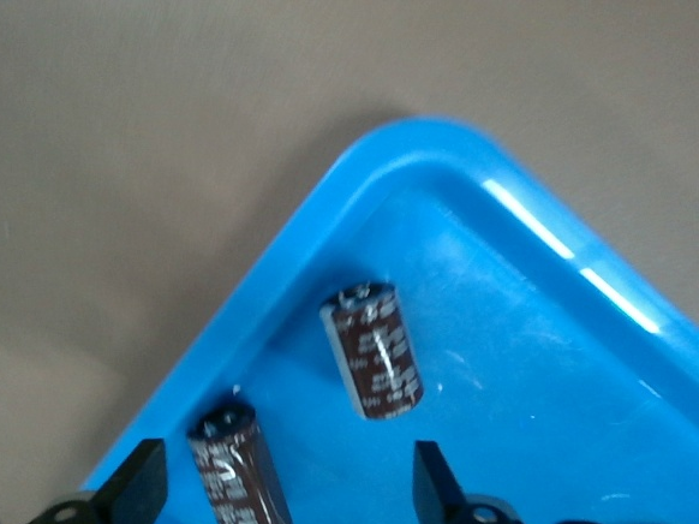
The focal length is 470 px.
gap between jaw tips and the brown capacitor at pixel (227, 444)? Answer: 30 mm
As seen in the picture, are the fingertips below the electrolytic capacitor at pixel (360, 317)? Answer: yes
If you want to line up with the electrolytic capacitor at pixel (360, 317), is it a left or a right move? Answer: right
